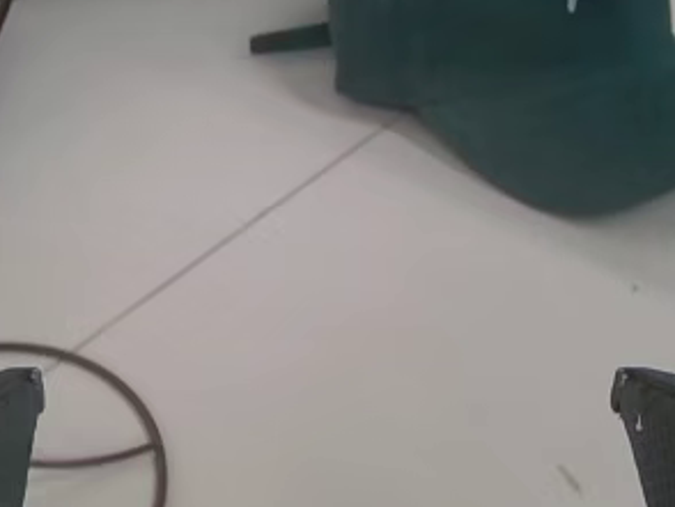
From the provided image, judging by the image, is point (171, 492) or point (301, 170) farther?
point (301, 170)

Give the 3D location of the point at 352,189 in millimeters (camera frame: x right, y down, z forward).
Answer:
(6, -30, 440)

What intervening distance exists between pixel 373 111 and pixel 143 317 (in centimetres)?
18.8

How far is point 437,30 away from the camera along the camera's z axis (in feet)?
1.490

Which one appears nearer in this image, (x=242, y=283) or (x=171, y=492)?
(x=171, y=492)

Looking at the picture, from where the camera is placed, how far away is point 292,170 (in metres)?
0.450

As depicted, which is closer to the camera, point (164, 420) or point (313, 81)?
point (164, 420)

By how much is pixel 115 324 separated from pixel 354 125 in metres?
0.181

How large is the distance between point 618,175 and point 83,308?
0.243 metres

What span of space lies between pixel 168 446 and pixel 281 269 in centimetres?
10.3

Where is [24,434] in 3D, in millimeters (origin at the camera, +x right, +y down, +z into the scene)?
(-34, 20, 95)

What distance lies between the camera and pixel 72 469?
30.9 cm

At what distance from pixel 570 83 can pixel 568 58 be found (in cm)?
1.2

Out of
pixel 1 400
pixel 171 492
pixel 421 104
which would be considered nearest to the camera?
pixel 1 400

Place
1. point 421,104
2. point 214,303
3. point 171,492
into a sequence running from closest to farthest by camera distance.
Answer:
point 171,492 < point 214,303 < point 421,104

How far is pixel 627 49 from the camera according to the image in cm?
45.2

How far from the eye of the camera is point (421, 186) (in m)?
0.440

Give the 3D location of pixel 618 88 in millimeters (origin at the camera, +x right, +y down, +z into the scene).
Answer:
(129, -76, 444)

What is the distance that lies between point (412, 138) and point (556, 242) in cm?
10.2

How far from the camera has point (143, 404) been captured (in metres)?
0.330

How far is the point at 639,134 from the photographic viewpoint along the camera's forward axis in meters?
0.434

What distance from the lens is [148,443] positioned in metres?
0.316

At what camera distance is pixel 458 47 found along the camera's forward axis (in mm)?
453
